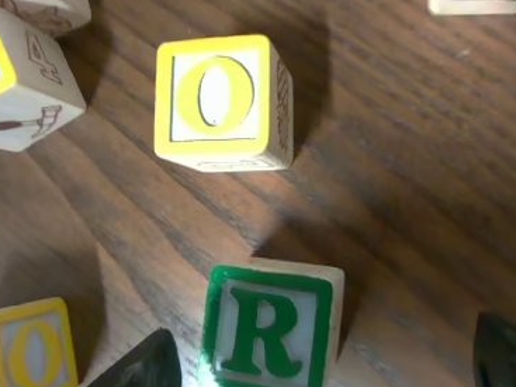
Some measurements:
Input: What move in the gripper's own frame would carry the fingertips to the green-edged cube @ (276, 300)?
Output: left: 8 millimetres, then up: 5 millimetres, then forward: 14 millimetres
